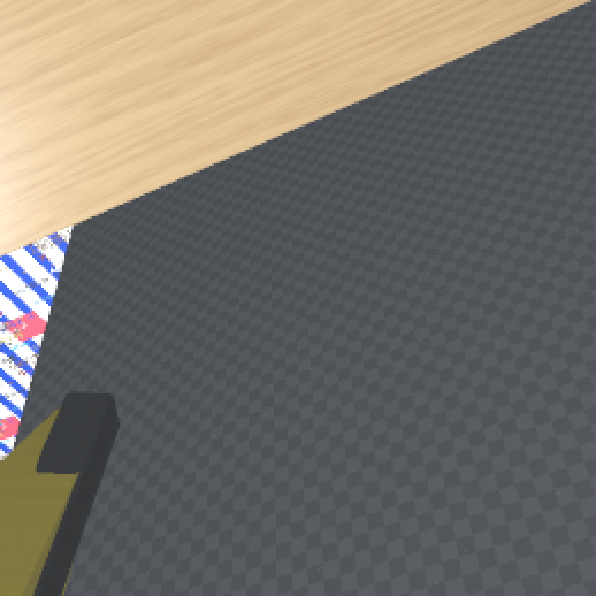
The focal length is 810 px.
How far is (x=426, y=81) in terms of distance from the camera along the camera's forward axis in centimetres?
91.6

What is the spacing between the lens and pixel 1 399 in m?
1.540

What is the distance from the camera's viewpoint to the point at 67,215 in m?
0.334

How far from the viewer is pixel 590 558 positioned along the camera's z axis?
1.715ft

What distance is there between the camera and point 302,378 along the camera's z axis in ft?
2.385

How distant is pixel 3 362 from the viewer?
57.81 inches

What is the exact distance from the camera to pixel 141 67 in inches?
11.25

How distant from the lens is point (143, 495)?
732 millimetres

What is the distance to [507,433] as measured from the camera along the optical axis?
1.968 feet
